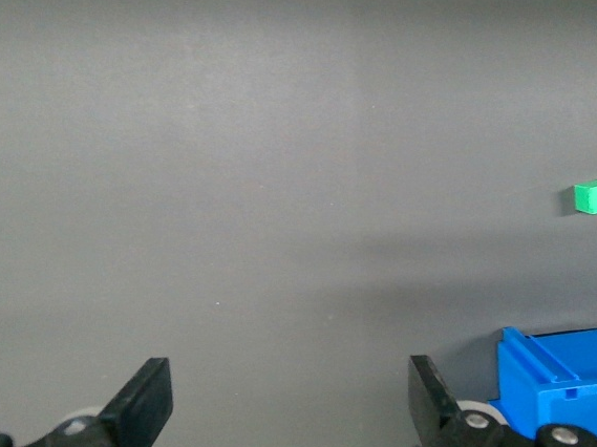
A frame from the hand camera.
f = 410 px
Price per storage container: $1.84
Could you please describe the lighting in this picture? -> The lighting is soft and rather dim, with blurry shadows on the surface.
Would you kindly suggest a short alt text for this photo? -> Gripper above a mostly bare grey surface
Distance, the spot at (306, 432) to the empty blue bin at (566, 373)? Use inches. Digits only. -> 14.2
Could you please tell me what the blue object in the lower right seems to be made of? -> It seems to be made of plastic.
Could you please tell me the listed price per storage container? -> $1.84
